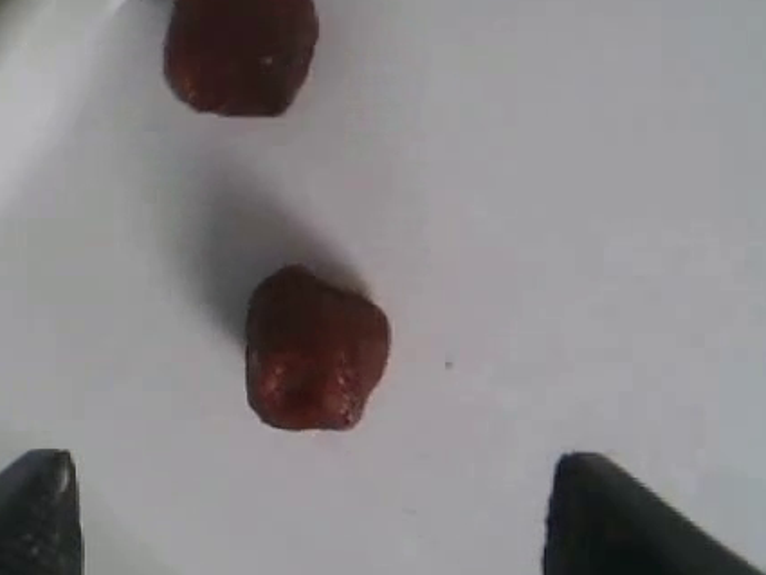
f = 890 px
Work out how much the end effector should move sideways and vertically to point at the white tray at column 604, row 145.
right 0.050 m; up 0.039 m
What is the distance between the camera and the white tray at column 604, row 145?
about 0.151 m
